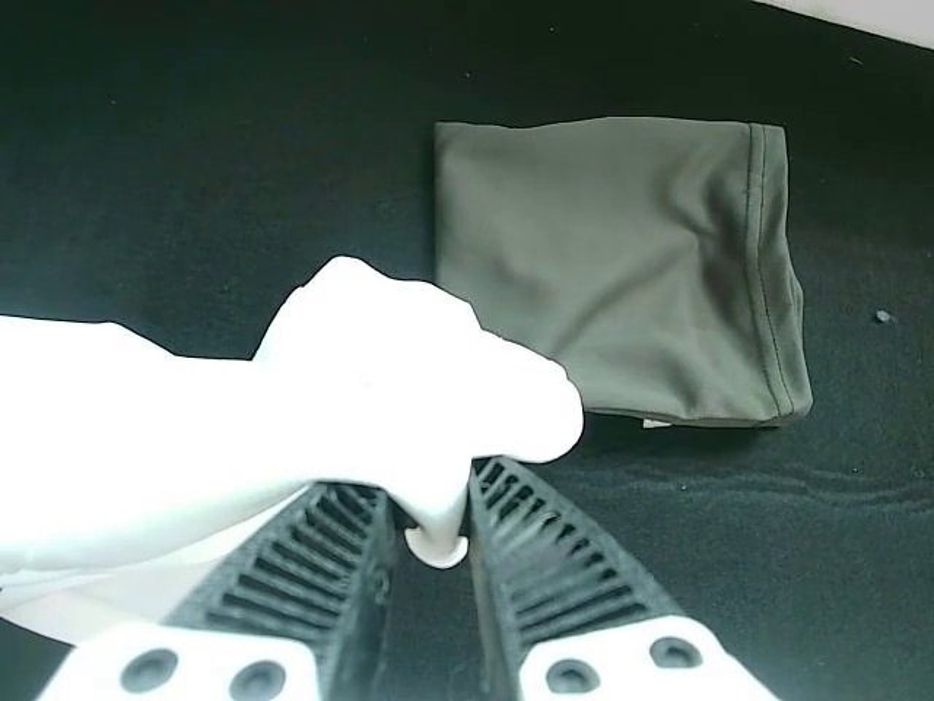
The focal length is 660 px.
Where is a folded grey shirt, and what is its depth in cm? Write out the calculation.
Position in the image: (613, 263)
Endpoints: (435, 272), (794, 272)
Size in pixels = 794 - 435 = 359 px
Real size: about 17.1 cm
Distance = focal length * real size / size in pixels = 660 * 17.1 / 359 = 31.4 cm
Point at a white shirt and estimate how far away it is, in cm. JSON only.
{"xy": [409, 395], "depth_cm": 12.5}
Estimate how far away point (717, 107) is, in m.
0.382
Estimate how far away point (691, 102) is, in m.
0.380
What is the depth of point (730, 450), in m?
0.318
